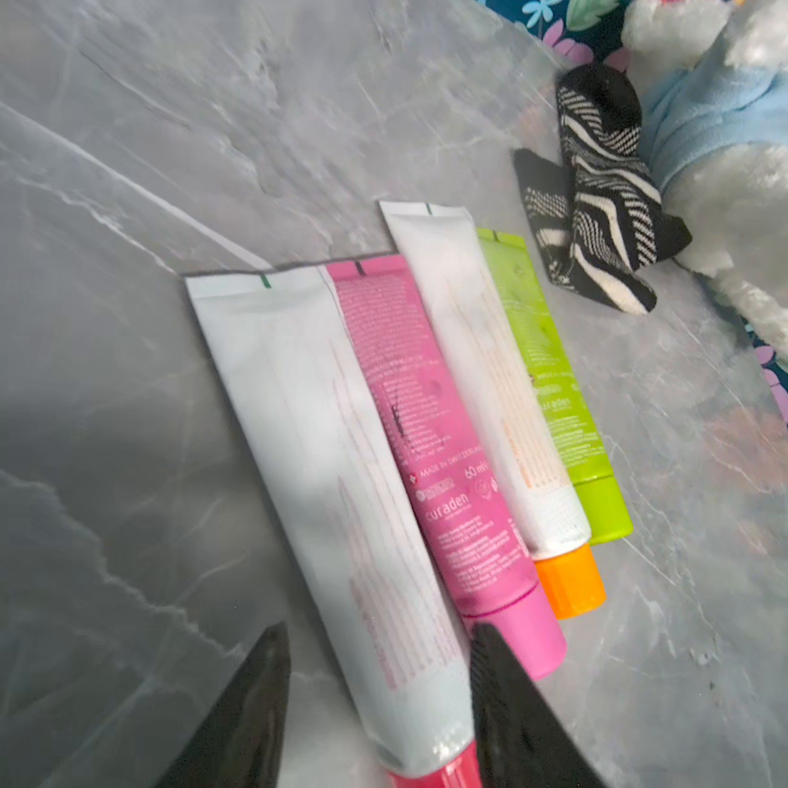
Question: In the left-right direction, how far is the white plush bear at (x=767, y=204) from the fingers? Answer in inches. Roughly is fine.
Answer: right by 9 in

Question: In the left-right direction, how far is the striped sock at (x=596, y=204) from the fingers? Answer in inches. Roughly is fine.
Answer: right by 5 in

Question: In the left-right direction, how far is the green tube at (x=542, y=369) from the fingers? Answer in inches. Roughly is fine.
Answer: right by 3 in

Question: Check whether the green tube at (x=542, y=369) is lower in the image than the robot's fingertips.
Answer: no

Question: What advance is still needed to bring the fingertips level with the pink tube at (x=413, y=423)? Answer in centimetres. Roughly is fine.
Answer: about 7 cm

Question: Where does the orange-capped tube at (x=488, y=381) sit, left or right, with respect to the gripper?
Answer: right

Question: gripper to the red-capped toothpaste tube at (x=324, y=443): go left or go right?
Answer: left

